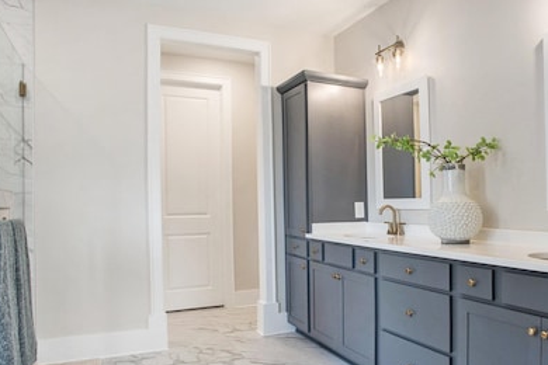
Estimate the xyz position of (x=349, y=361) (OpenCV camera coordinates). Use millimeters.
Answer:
(490, 1167, 3099)

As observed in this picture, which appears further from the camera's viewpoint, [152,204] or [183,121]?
[183,121]

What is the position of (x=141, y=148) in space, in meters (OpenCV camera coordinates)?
(-0.98, -0.25, 3.85)

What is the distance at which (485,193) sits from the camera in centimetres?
272

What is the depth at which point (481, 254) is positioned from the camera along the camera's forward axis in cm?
203

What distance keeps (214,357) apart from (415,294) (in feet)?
5.59

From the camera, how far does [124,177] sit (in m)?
3.79

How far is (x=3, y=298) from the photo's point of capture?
1955 millimetres

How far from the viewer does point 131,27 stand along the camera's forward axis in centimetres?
388

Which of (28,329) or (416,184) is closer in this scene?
(28,329)

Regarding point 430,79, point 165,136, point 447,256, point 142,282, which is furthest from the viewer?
point 165,136

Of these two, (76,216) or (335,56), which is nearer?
(76,216)

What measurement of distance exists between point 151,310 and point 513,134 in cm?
282

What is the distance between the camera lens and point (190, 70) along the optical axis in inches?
202

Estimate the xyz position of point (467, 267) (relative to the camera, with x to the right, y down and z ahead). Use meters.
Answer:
(0.85, 0.38, 2.07)

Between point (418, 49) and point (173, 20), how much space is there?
75.0 inches

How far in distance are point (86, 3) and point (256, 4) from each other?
1.21 meters

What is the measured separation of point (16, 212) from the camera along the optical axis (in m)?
3.52

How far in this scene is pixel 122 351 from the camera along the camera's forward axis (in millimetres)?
3675

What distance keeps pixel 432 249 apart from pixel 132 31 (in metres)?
2.80

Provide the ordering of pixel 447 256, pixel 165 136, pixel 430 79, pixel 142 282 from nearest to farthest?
pixel 447 256, pixel 430 79, pixel 142 282, pixel 165 136

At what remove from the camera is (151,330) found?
375 cm

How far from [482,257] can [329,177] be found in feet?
6.15
